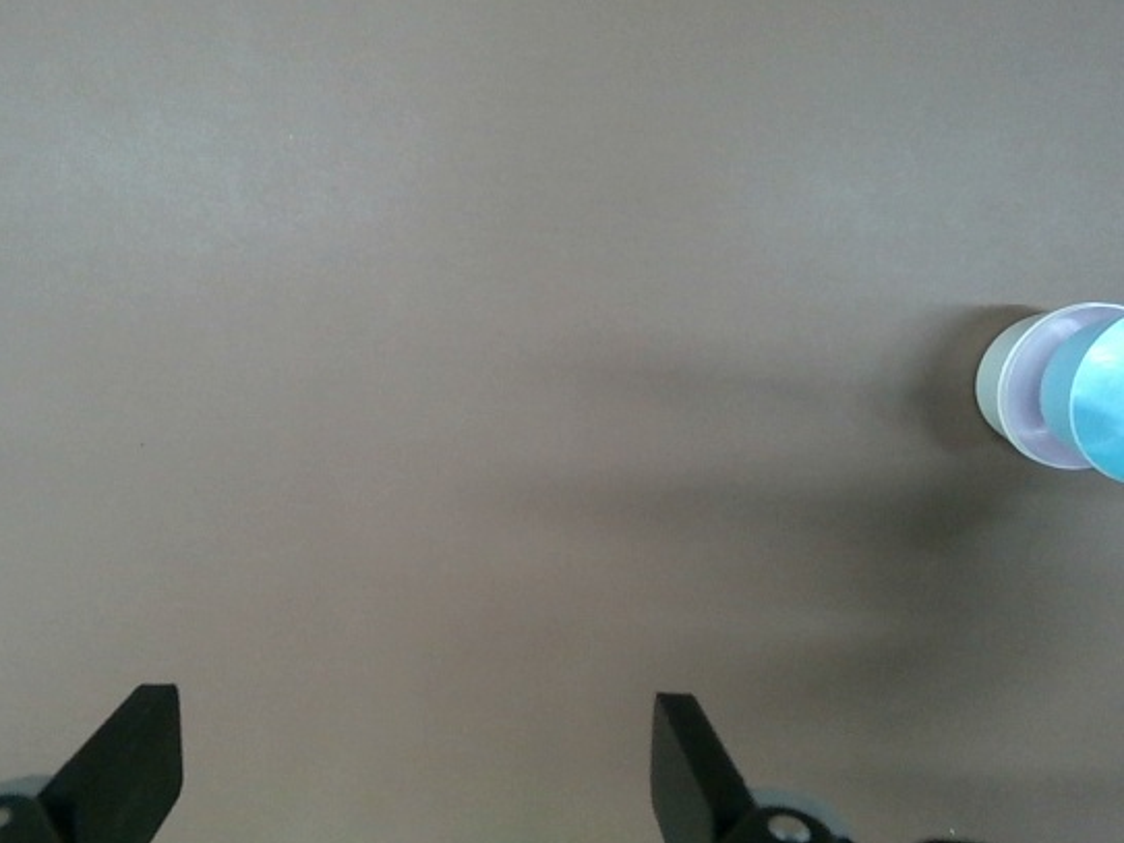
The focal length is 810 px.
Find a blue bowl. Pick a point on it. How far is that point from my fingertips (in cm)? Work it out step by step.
Where the fingertips would meet: pixel (417, 739), depth ≈ 16.4 cm
Blue bowl: pixel (1085, 373), depth ≈ 51.6 cm
Ahead = object depth - fingertip depth = 51.6 - 16.4 = 35.2 cm
Right of the fingertips ≈ 41.1 cm
Down from the fingertips ≈ -10.2 cm
Straight-line distance = √(ahead² + right² + down²) = √(35.2² + 41.1² + (-10.2)²) = 55.1 cm
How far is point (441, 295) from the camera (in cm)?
59.5
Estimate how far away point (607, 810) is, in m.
0.678
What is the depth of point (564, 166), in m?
0.578
